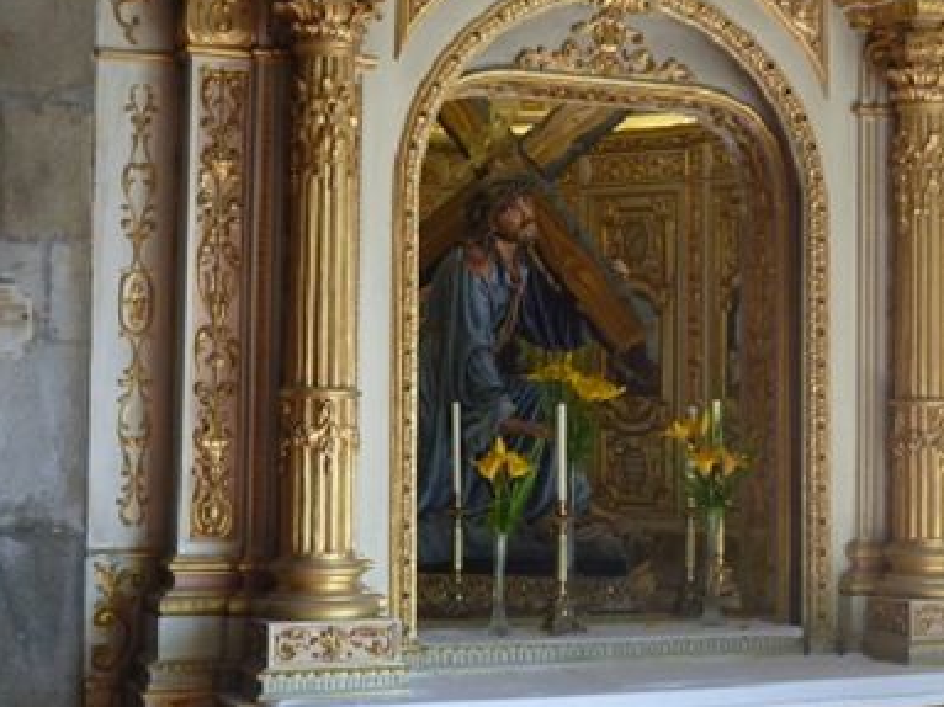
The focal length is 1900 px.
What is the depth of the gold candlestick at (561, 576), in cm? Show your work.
Edge pixels: (559, 503), (568, 634)
True size ~ 34.5 cm
Size in the image = sqrt((568 - 559)**2 + (634 - 503)**2) = 131 px
Depth = focal length * true size / size in the image = 1900 * 34.5 / 131 = 500.4 cm
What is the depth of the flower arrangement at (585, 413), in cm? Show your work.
Edge pixels: (530, 354), (589, 461)
True size ~ 33.5 cm
Size in the image = sqrt((589 - 530)**2 + (461 - 354)**2) = 122 px
Depth = focal length * true size / size in the image = 1900 * 33.5 / 122 = 521.7 cm
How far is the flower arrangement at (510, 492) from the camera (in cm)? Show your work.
Edge pixels: (503, 437), (503, 535)
True size ~ 25.7 cm
Size in the image = 535 - 437 = 98 px
Depth = focal length * true size / size in the image = 1900 * 25.7 / 98 = 498.3 cm
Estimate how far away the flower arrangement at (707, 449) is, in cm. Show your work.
Edge pixels: (686, 410), (728, 508)
True size ~ 29.0 cm
Size in the image = sqrt((728 - 686)**2 + (508 - 410)**2) = 107 px
Depth = focal length * true size / size in the image = 1900 * 29.0 / 107 = 515.0 cm
